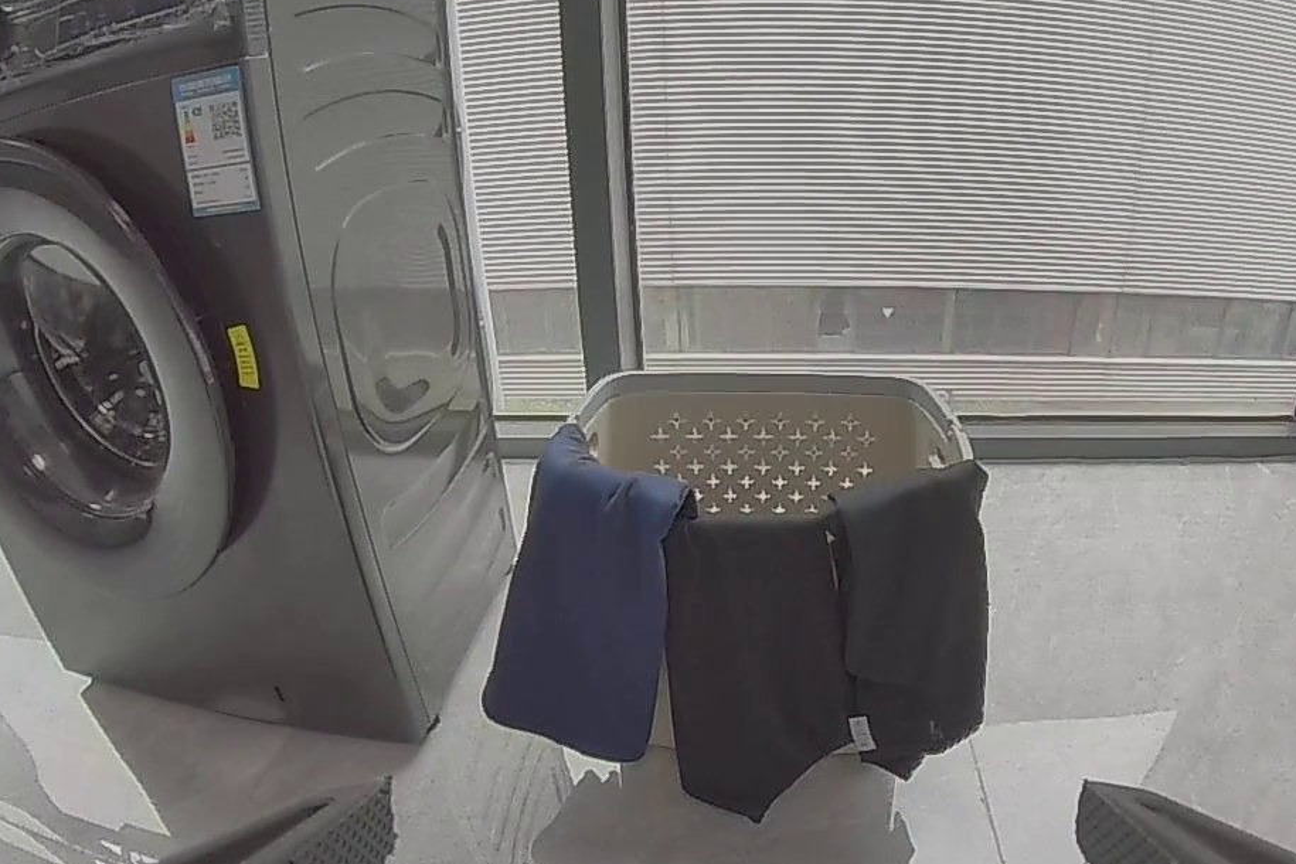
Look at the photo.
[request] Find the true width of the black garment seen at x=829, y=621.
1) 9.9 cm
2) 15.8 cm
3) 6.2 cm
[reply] 2
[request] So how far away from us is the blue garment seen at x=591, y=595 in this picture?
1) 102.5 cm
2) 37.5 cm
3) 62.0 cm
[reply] 3
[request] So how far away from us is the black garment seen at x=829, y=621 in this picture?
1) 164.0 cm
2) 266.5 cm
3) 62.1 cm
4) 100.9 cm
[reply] 3
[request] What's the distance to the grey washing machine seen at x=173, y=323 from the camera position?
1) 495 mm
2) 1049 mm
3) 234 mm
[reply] 1
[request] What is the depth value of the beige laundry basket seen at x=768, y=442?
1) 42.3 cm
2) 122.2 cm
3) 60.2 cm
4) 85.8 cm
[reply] 4
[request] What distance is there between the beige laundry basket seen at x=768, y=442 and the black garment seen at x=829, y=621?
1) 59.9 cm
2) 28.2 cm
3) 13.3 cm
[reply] 2
